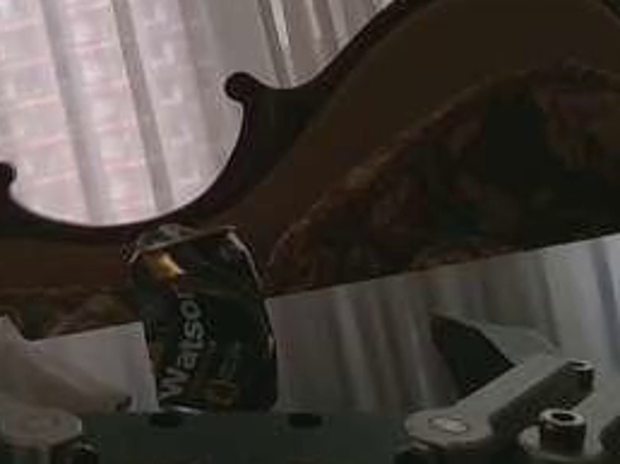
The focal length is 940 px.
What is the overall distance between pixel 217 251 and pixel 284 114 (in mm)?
1490

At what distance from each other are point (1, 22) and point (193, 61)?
1.785ft

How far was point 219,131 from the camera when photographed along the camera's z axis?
249.7 centimetres

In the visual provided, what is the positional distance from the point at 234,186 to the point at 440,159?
1.532ft

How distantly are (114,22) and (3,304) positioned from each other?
99.4 cm

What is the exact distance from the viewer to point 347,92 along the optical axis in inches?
74.75

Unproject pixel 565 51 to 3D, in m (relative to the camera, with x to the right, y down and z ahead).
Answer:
(0.474, -0.341, 1.814)

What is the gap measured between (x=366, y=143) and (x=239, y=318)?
1402 mm

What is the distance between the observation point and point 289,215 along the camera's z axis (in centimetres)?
182.6

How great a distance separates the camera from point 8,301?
5.760ft

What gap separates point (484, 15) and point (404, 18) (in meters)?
0.151

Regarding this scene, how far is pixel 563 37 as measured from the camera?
5.973ft

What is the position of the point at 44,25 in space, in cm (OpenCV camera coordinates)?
(-71.8, -56.0, 244.8)

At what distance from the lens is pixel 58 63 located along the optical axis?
8.096 ft

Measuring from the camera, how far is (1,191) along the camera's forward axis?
6.432 feet

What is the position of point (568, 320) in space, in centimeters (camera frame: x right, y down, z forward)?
(13.3, 4.5, 52.5)

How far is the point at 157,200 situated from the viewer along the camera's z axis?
2536mm

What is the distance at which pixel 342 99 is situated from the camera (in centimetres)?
190.3
